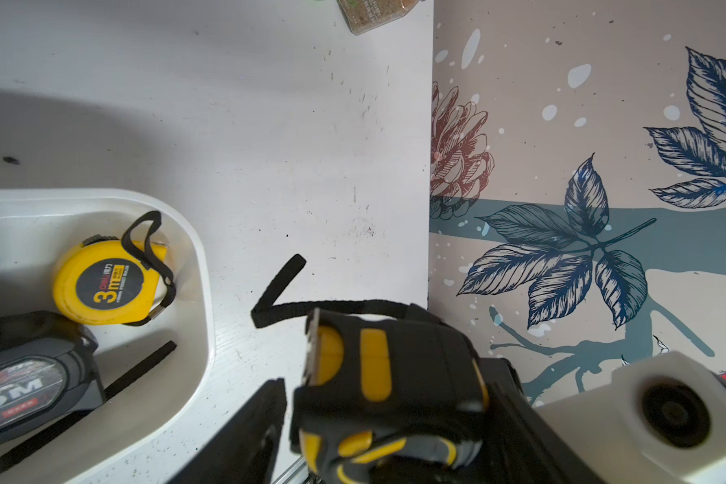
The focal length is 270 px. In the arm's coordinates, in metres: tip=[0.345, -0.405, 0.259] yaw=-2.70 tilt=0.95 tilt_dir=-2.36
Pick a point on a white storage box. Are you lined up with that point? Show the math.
White storage box: pixel (96, 213)
Where the gripper would land if lowered straight down: (191, 278)
Gap right in the image ≈ -0.036 m
Gap up in the image ≈ 0.046 m
Image right, in the arm's axes = (cos(yaw), sin(yaw)) = (cos(-2.70), sin(-2.70)) = (-0.904, -0.427)
Image up, in the arm's axes = (-sin(yaw), cos(yaw)) = (0.427, -0.904)
Move = gap right × image right + gap up × image up = -0.036 × (-0.904, -0.427) + 0.046 × (0.427, -0.904) = (0.052, -0.026) m
Goal = tip + move = (0.345, -0.405) + (0.052, -0.026) = (0.397, -0.431) m
Distance to move = √(0.052² + (-0.026)²) = 0.058 m
Lined up (within 0.02 m)? 0.058 ≥ 0.02, so no
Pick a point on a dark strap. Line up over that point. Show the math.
Dark strap: pixel (147, 259)
Where the gripper would land if lowered straight down: (191, 278)
Gap right in the image ≈ -0.018 m
Gap up in the image ≈ 0.014 m
Image right, in the arm's axes = (cos(yaw), sin(yaw)) = (cos(-2.70), sin(-2.70)) = (-0.904, -0.427)
Image up, in the arm's axes = (-sin(yaw), cos(yaw)) = (0.427, -0.904)
Move = gap right × image right + gap up × image up = -0.018 × (-0.904, -0.427) + 0.014 × (0.427, -0.904) = (0.022, -0.005) m
Goal = tip + move = (0.345, -0.405) + (0.022, -0.005) = (0.367, -0.410) m
Distance to move = √(0.022² + (-0.005)²) = 0.023 m
Lined up before the move (within 0.02 m)? 0.023 ≥ 0.02, so no
